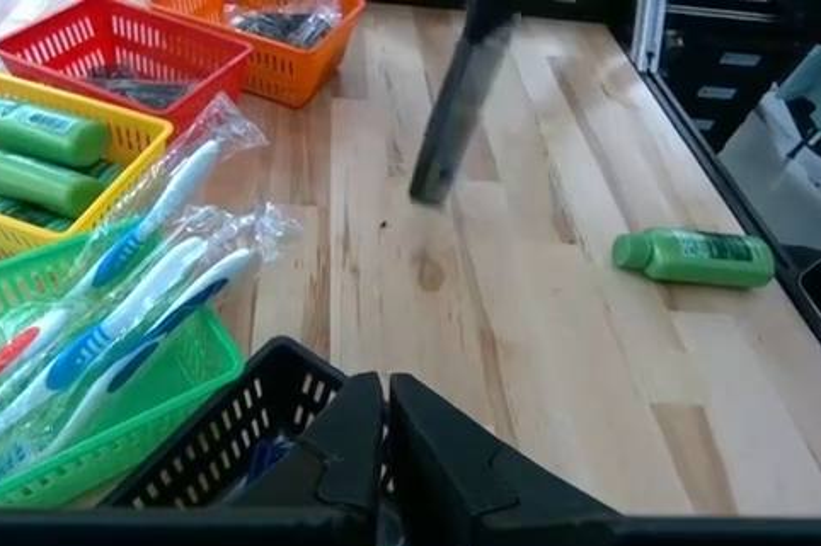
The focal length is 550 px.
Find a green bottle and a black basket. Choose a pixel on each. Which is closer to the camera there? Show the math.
Green bottle: pixel (680, 255), depth ≈ 36.5 cm
Black basket: pixel (271, 402), depth ≈ 26.0 cm
Comparison: 26.0 < 36.5
Closer: black basket
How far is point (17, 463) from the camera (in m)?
0.221
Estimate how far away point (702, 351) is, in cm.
34.5
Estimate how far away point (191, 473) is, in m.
0.232
